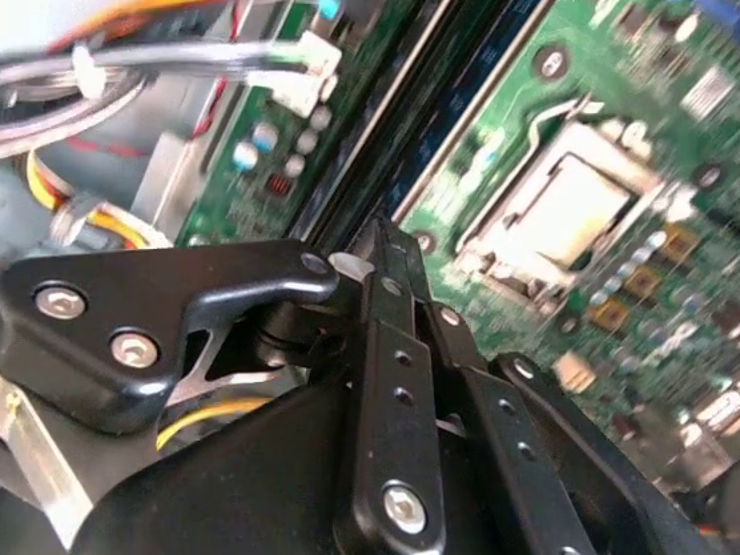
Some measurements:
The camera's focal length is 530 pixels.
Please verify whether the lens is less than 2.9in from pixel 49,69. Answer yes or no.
no
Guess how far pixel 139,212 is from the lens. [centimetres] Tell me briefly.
Measured from the camera, pixel 139,212 is 20cm away.
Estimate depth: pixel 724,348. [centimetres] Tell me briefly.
Pixel 724,348 is at a depth of 24cm.
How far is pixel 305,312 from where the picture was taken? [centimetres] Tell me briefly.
Pixel 305,312 is at a depth of 11cm.
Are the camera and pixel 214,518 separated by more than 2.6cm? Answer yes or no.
yes
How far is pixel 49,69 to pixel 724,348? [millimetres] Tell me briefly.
The estimated distance from pixel 724,348 to pixel 49,69 is 269mm.
